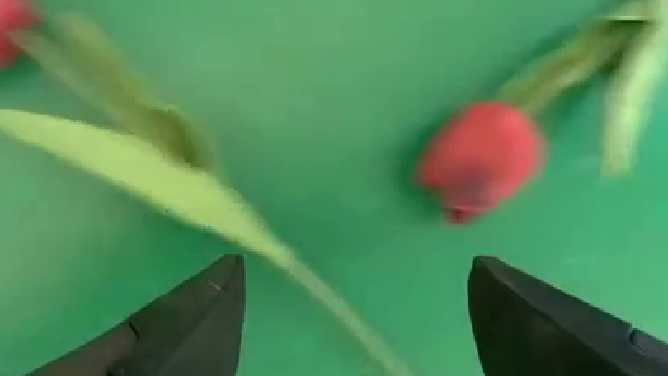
- Is pixel (335, 122) out past 51 cm from the camera?
- no
- What's the camera's distance to pixel (512, 248), in centimetres?
- about 23 cm
- Has pixel (51, 129) got more than 6 cm of space between it and the camera?
- yes
- How far is it from pixel (236, 42) over to pixel (335, 122), in centimetres?
- about 5 cm
- Find the distance between pixel (423, 319) and pixel (355, 183). [centimetres]
- about 6 cm
